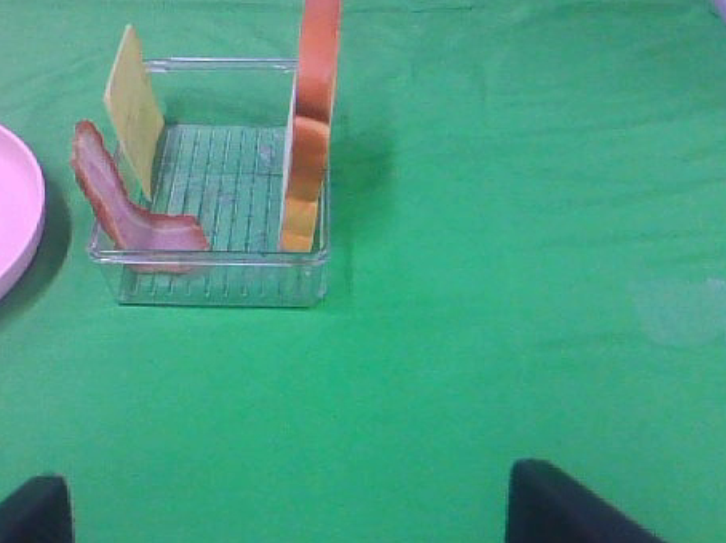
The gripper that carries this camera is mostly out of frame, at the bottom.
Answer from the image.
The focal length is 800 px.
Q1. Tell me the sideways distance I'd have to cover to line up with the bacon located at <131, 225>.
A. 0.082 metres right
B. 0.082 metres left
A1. B.

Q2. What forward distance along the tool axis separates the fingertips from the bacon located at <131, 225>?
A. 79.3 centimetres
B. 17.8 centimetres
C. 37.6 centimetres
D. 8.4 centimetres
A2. C.

